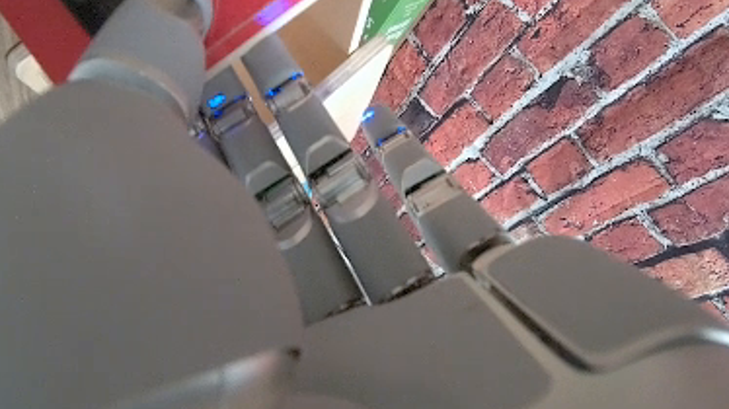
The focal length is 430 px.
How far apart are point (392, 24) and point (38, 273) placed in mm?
318

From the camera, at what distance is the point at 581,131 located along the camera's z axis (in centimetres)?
66.3

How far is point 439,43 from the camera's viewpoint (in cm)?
70.8

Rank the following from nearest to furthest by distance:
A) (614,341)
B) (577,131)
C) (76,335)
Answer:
(76,335) → (614,341) → (577,131)

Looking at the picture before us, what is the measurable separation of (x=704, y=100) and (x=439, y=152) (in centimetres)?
36.1

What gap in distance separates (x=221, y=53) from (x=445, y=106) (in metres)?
0.666

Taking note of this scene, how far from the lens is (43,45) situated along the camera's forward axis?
116 mm

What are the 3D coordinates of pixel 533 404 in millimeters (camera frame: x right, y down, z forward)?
(21, 23, 58)

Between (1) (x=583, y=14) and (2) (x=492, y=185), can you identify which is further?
(2) (x=492, y=185)

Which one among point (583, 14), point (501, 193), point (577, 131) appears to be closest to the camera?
point (583, 14)

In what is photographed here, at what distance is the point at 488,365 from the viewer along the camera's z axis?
63mm

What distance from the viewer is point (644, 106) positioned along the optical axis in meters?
0.602

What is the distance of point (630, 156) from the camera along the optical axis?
63.7cm

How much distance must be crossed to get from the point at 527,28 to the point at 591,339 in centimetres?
65.3

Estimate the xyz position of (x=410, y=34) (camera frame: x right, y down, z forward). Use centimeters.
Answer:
(7.2, -25.9, 72.8)

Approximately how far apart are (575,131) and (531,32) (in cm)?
14.8

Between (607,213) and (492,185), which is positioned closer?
(607,213)

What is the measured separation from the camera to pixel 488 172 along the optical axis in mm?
780

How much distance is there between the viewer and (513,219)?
2.616 ft

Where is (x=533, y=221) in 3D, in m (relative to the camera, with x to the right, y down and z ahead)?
(0.282, 0.026, 0.776)

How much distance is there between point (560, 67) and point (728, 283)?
0.347m

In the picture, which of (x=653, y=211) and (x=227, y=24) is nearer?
(x=227, y=24)

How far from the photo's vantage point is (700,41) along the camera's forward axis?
54.1 cm
